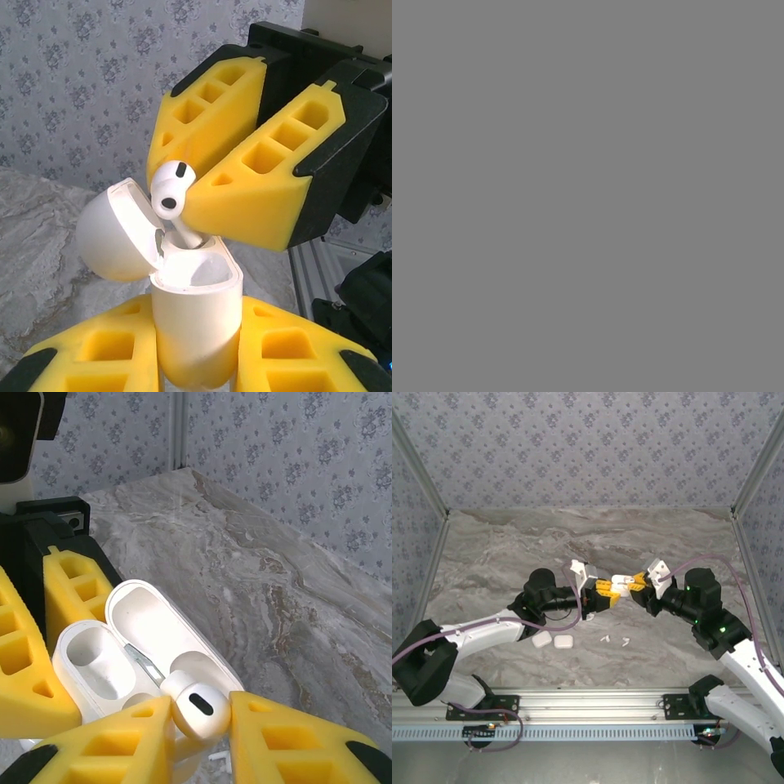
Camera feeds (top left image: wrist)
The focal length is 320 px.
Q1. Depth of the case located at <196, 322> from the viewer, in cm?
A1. 6.6 centimetres

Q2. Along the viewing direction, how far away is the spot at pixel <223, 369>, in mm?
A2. 62 millimetres

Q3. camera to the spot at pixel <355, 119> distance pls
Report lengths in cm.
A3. 9.0 centimetres

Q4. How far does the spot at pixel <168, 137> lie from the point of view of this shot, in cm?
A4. 10.7 centimetres

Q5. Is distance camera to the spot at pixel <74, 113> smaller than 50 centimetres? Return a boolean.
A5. false

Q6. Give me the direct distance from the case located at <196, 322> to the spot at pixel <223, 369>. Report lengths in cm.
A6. 1.0 centimetres

